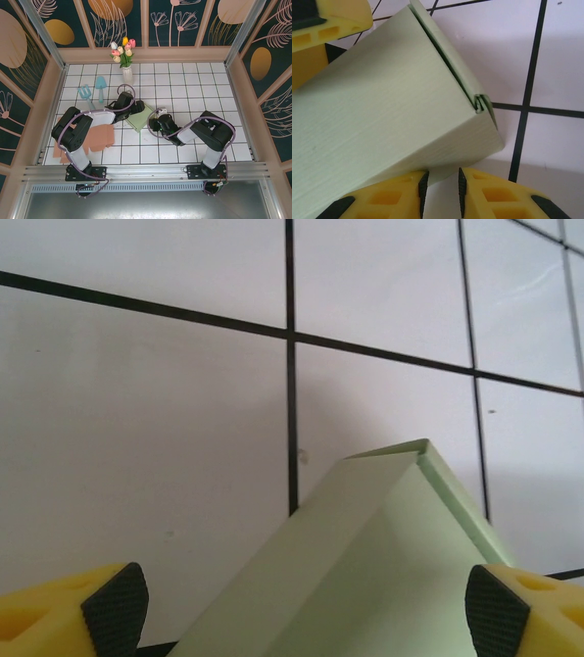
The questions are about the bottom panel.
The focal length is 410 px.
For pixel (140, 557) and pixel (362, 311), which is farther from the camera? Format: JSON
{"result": "pixel (362, 311)"}

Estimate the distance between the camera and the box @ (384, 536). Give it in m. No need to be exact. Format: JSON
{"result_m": 0.10}

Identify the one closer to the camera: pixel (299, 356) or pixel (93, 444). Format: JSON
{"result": "pixel (93, 444)"}

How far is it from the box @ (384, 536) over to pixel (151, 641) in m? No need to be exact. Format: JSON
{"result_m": 0.07}

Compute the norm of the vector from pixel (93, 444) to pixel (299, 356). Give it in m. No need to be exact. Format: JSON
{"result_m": 0.07}

